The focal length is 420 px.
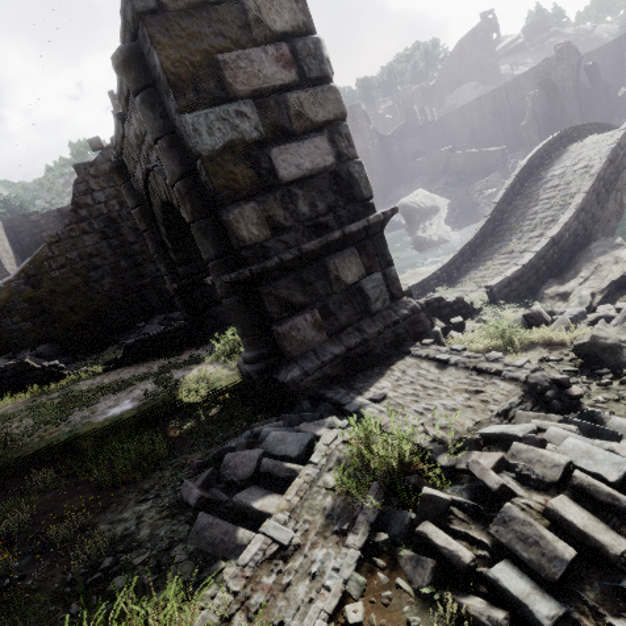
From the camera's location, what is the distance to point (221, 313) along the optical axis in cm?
1191

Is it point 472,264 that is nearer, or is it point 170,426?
point 170,426

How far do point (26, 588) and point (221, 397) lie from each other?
4.05 m

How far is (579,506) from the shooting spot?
10.2 ft

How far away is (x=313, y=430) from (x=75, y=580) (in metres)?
2.77

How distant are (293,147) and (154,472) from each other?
5.14 m

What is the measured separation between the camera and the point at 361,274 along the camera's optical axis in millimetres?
7159

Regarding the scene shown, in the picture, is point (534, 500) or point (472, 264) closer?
point (534, 500)

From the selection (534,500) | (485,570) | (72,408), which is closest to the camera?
(485,570)

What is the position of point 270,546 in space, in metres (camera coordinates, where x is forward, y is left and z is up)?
(3.52, 0.36, -2.00)

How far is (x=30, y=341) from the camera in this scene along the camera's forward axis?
15.2m

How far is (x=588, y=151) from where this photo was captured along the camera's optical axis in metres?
15.6

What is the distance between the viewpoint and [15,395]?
10.3 meters

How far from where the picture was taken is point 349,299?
7165 millimetres

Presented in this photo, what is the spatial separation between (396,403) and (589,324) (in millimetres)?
4884

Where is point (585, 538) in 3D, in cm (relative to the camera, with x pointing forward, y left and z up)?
(283, -196, -162)

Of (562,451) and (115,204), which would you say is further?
(115,204)

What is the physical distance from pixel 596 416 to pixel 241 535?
3755 millimetres

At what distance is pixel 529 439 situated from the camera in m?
3.84

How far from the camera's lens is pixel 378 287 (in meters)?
7.33

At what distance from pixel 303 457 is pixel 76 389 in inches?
242

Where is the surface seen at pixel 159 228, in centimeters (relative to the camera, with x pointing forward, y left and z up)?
(1109, 387, 213)

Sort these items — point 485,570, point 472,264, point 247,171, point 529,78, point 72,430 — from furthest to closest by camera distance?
point 529,78 → point 472,264 → point 72,430 → point 247,171 → point 485,570
